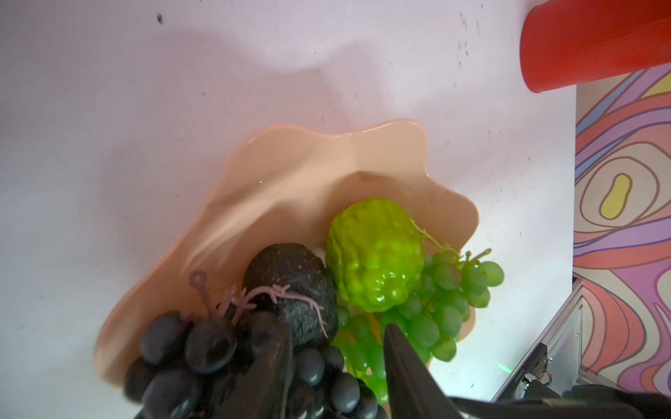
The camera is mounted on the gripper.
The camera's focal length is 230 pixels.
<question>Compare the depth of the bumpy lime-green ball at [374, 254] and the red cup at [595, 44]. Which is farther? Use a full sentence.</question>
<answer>Looking at the bumpy lime-green ball at [374, 254] and the red cup at [595, 44], the one further back is the red cup.</answer>
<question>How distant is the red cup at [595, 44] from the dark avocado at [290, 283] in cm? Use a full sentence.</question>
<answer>The actual distance between the dark avocado at [290, 283] and the red cup at [595, 44] is close to 39.7 cm.</answer>
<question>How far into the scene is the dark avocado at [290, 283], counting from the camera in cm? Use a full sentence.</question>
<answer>The range from the camera to the dark avocado at [290, 283] is 13.3 cm.</answer>
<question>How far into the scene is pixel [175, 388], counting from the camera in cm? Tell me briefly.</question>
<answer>Pixel [175, 388] sits 8.5 cm from the camera.</answer>
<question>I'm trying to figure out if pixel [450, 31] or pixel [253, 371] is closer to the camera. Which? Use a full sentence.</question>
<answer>Out of pixel [450, 31] and pixel [253, 371], closest to the camera is pixel [253, 371].</answer>
